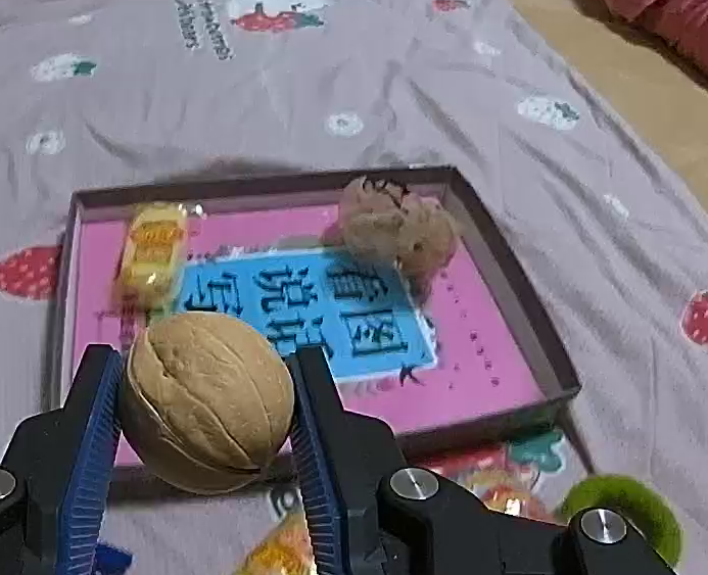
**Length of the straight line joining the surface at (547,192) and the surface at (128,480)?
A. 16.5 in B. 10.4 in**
A

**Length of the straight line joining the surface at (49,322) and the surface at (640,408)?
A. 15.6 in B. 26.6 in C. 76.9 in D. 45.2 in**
A

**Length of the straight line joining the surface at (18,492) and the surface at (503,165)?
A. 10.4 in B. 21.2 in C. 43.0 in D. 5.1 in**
B

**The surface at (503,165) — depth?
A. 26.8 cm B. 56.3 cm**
B

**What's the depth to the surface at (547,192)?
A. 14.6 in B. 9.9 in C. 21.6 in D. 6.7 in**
C

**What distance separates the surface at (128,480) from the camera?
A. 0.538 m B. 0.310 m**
B

